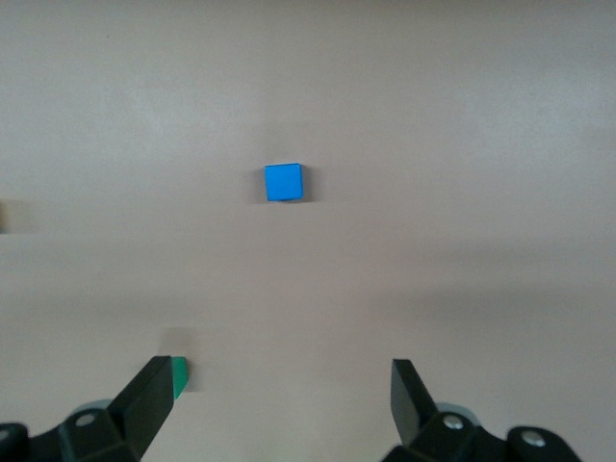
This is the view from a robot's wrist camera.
Need depth of the spot at (456, 141) from the camera.
(1) 0.546 meters
(2) 0.316 meters
(1)
Is it the case that the spot at (140, 394) lies farther from the camera than the spot at (199, 350)?
(1) Yes
(2) No
(2)
Please verify whether the lens is less than 1 meter from the spot at (294, 105).
(1) Yes
(2) No
(1)
Distance between the spot at (456, 141) and the spot at (199, 350) please
(1) 0.524 meters
(2) 1.010 meters
(1)
Has the spot at (527, 297) got more than 0.97 meters of space between it and the camera?
(1) Yes
(2) No
(2)
